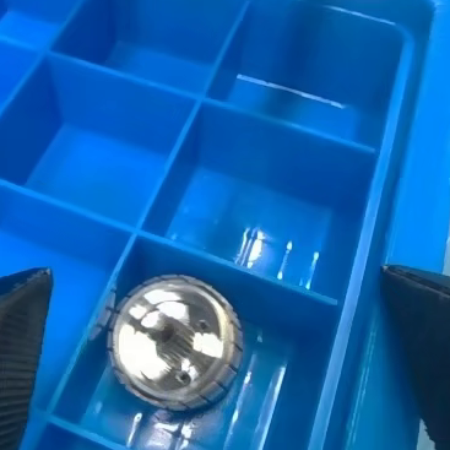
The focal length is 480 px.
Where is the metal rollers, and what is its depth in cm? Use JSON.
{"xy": [175, 343], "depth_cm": 12.5}
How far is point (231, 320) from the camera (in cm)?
12.6
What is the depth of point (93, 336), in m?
0.122
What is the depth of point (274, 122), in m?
0.144
